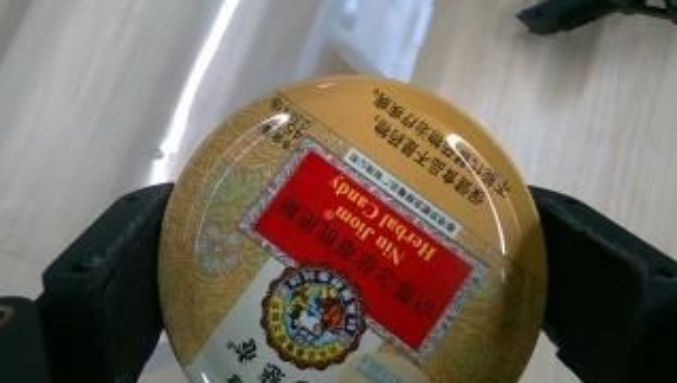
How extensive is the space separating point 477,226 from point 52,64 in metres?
0.256

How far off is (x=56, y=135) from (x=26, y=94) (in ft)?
0.099

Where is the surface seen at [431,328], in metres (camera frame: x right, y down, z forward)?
(0.015, 0.023, 0.080)

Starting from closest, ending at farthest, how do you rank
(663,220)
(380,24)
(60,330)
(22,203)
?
1. (60,330)
2. (380,24)
3. (22,203)
4. (663,220)

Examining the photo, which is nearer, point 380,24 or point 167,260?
point 167,260

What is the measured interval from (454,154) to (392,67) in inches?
4.82

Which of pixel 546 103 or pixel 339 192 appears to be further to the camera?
pixel 546 103

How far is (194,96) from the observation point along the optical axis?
9.67 inches

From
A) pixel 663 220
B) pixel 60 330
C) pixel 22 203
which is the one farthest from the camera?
pixel 663 220

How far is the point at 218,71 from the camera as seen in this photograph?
250 millimetres

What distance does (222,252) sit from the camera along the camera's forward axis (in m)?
0.078

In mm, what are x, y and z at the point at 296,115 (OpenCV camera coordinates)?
(-7, -13, 80)

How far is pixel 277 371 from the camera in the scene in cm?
7.8

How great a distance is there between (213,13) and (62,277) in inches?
8.96

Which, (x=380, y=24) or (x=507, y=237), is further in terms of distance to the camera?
(x=380, y=24)

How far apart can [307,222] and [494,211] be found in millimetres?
32

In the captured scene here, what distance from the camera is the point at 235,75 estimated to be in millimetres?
250

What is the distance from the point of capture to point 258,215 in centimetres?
7.8

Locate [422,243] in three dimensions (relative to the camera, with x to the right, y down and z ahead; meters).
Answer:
(0.014, 0.009, 0.080)

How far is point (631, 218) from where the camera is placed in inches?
9.84

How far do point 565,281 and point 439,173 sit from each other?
3.1cm

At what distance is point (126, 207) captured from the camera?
8.3 cm

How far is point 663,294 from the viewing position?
0.069m
